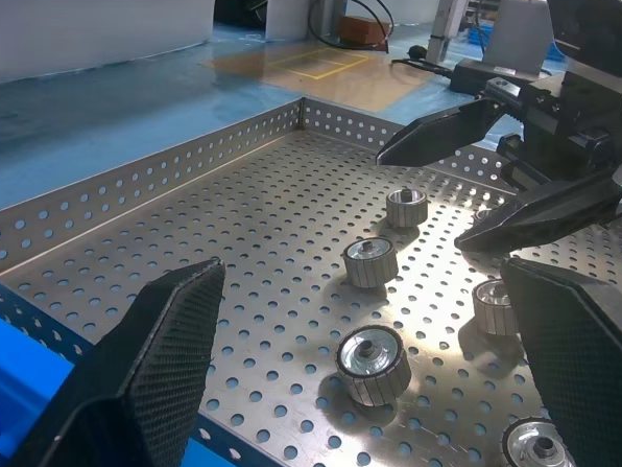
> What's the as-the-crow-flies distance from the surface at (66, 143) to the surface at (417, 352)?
Around 39.7 centimetres.
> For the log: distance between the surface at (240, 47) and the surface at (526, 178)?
They're about 80.4 centimetres apart.
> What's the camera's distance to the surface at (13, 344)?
I'd estimate 14.5 centimetres.
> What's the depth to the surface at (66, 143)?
The camera is 42.1 centimetres from the surface at (66, 143).
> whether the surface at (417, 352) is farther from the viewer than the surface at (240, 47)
nope
